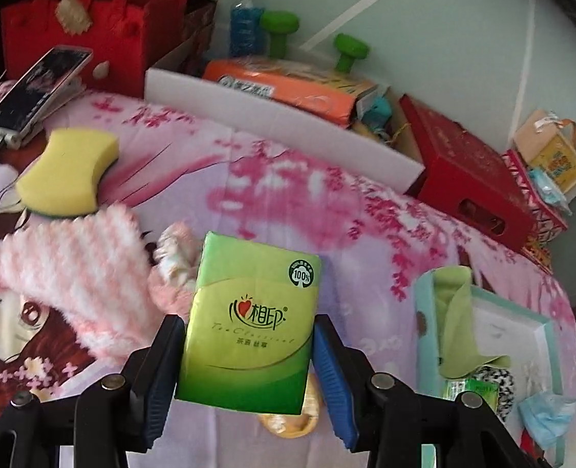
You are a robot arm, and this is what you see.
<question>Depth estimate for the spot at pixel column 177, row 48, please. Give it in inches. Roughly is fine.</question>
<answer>17 in.</answer>
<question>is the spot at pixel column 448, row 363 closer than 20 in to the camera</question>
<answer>Yes.</answer>
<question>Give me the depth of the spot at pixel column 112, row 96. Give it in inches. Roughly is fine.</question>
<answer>14 in.</answer>
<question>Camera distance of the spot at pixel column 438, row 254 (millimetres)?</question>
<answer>376 mm.</answer>
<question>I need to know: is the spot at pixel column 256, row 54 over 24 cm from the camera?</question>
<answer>Yes.</answer>
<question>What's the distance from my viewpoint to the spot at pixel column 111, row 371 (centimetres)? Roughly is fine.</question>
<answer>17 cm.</answer>
